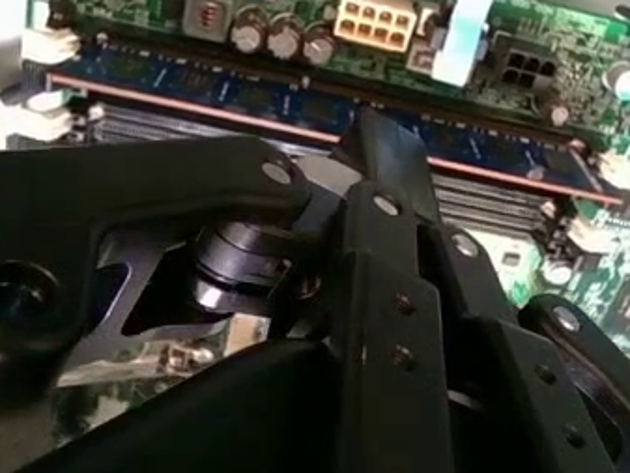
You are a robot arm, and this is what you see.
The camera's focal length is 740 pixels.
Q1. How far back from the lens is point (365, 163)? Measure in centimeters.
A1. 13.9

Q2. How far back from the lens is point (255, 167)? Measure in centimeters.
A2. 11.2

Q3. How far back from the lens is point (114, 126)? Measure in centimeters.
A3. 19.7

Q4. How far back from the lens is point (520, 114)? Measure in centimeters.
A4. 20.0

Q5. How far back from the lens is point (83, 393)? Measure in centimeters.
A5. 25.6

